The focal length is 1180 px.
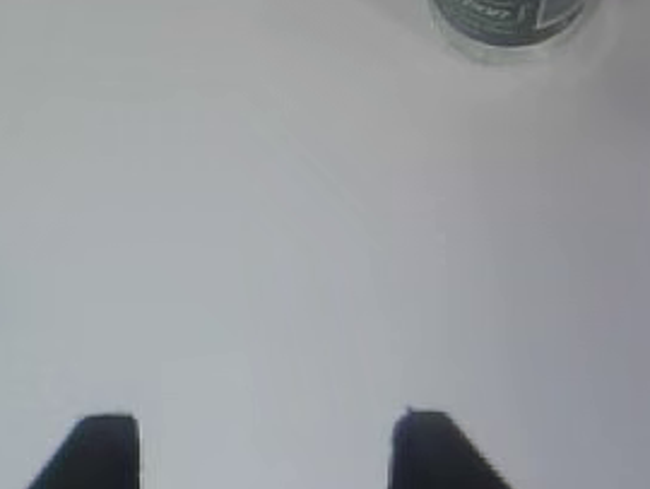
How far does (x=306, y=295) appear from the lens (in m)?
0.448

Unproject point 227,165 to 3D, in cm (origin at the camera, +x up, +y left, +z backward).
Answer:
(3.1, 3.8, -46.1)

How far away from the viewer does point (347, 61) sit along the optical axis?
0.467m

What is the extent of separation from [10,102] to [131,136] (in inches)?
2.11

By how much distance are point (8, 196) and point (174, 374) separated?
100 millimetres

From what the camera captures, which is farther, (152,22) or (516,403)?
(152,22)

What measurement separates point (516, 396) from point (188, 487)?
0.404 ft

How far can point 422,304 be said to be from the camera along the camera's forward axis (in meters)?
0.444

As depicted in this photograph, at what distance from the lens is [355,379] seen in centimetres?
43.9

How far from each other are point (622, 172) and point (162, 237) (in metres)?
0.175

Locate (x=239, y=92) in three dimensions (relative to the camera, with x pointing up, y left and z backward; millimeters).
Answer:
(60, 34, -468)

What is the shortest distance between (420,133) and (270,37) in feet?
0.237

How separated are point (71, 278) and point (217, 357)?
0.067 metres

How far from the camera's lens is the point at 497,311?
0.441 metres

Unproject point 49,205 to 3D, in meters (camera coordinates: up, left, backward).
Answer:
(0.015, 0.110, -0.463)

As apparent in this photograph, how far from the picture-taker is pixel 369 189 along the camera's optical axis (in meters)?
0.455

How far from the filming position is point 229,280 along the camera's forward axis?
45.1cm

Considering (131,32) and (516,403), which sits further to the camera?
(131,32)

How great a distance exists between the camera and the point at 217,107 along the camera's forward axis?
46.7cm

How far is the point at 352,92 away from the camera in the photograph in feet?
1.522
